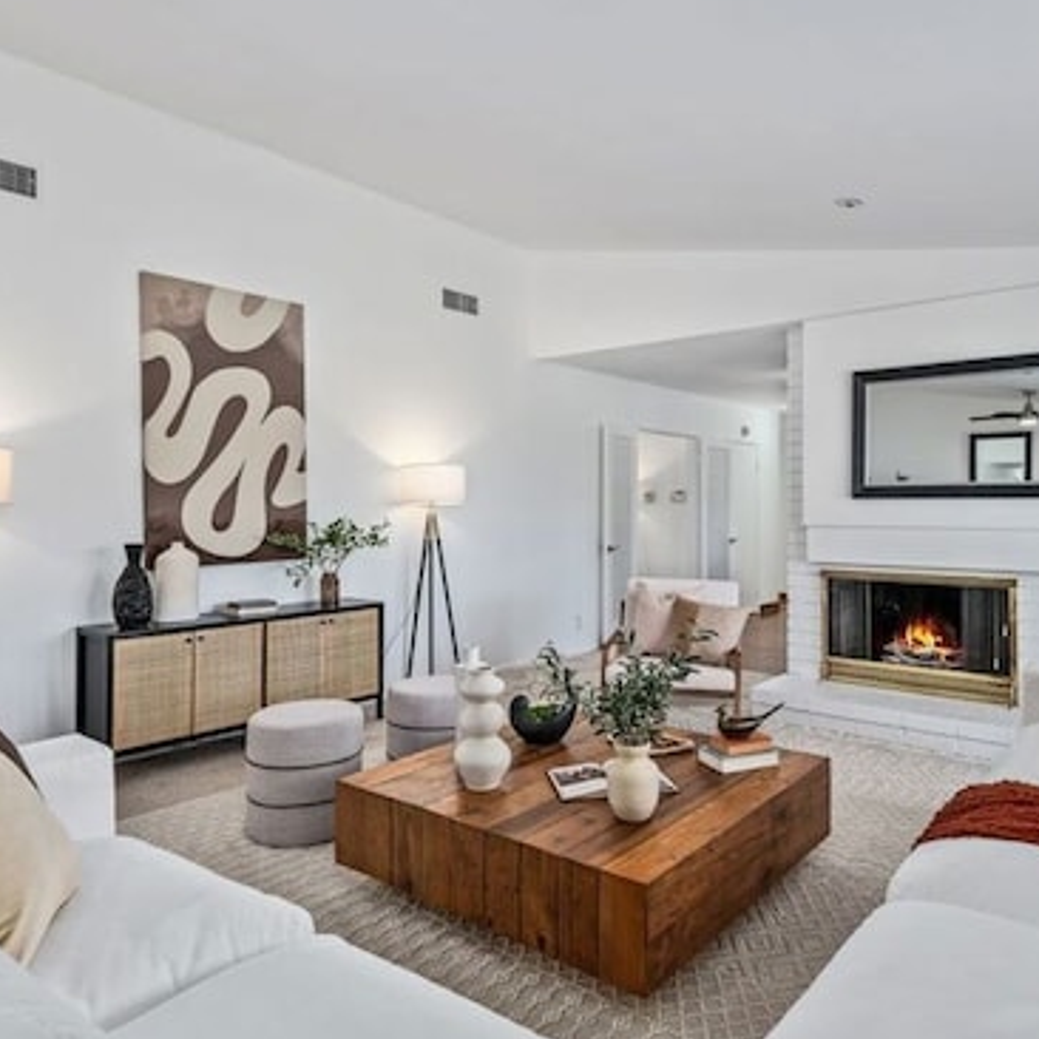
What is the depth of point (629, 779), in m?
2.447
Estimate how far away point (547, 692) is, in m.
3.109
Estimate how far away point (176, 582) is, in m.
4.207
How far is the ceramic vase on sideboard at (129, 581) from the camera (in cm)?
402.0
